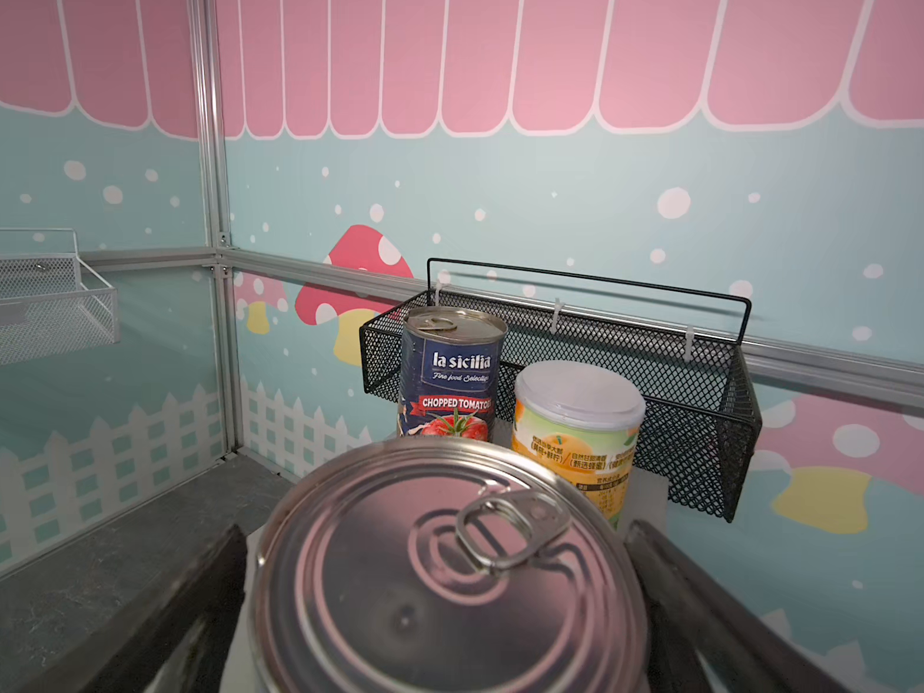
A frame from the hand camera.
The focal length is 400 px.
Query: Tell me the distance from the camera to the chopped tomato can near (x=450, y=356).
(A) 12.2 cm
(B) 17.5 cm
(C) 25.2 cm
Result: C
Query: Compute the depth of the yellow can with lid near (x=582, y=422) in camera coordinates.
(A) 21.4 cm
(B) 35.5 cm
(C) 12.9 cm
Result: A
